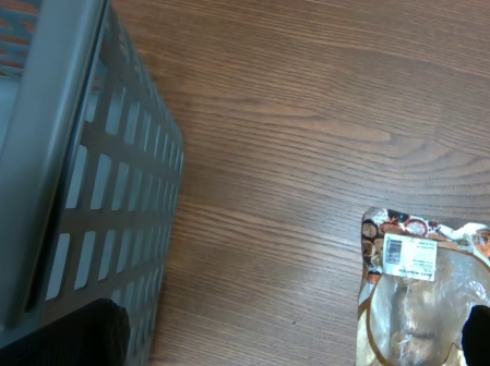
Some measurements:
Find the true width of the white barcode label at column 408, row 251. Approximately 4.8cm.
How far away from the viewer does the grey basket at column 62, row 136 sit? Approximately 10.5cm.
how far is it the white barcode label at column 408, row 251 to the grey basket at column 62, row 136 Approximately 30.4cm.
